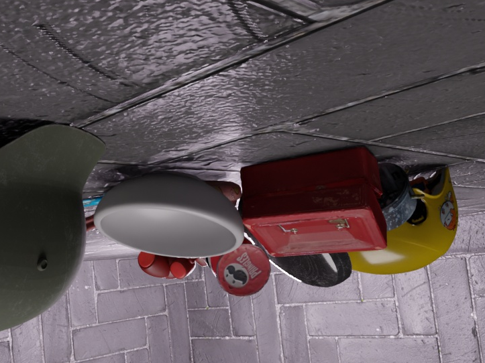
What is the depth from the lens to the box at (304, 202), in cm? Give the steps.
Edges: (239, 207), (381, 207)
True size across the view ≈ 17.5 cm
Apparent size = 381 - 239 = 142 px
Focal length ≈ 620 px
Distance = focal length * true size / apparent size = 620 * 17.5 / 142 = 76.4 cm
